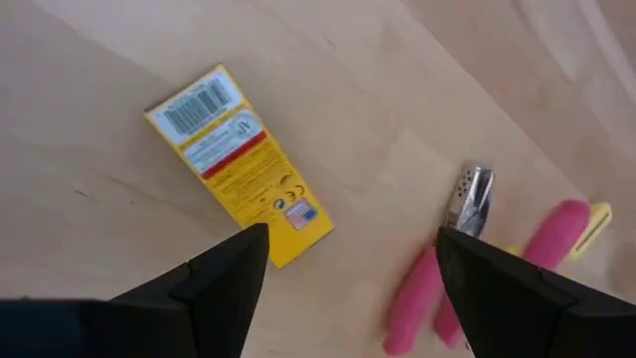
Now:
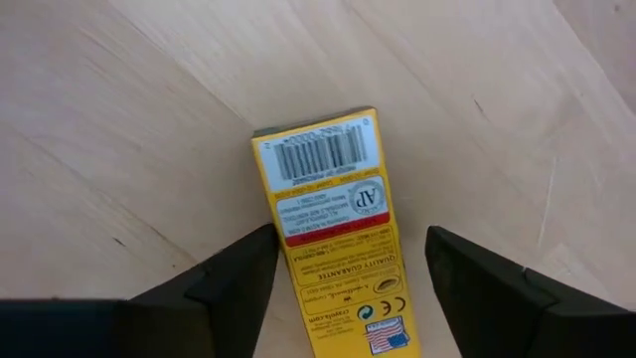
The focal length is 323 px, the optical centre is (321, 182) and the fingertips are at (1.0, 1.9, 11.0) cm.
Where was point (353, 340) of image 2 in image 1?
[279, 226]
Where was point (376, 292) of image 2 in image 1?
[280, 188]
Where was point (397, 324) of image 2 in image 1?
[304, 204]
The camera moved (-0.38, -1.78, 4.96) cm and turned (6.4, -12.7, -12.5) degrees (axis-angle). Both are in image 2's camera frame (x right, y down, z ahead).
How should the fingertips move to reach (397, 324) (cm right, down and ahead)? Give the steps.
Match in image 1: (304, 204)
Lens distortion: small
Corrected for the turn = (304, 204) rotated by (-6.4, 12.7, 12.5) degrees = (367, 245)
Shift in y = 245 − 324 = -79 px
Pixels from centre = 245 − 182 = 63 px
Depth = (focal length × move down − pixels from centre × move ahead) ÷ shift = (323 × (-1.78) − 63 × 4.96) ÷ (-79) = (-574.94 − 312.48) ÷ (-79) = -887.42 ÷ (-79) = 11.2 cm
Right of the camera = (x − centre x) × depth ÷ focal length = (397 − 321) × 11.2 ÷ 323 = 2.6 cm
Down from the camera = (y − centre y) × depth ÷ focal length = (324 − 182) × 11.2 ÷ 323 = 4.9 cm
From the fingertips = (right, down, depth) − fingertips = (2.6, 4.9, 11.2) − (1.0, 1.9, 11.0) = (1.6, 3.0, 0.2) cm
Would the fingertips close on that exact spot? no
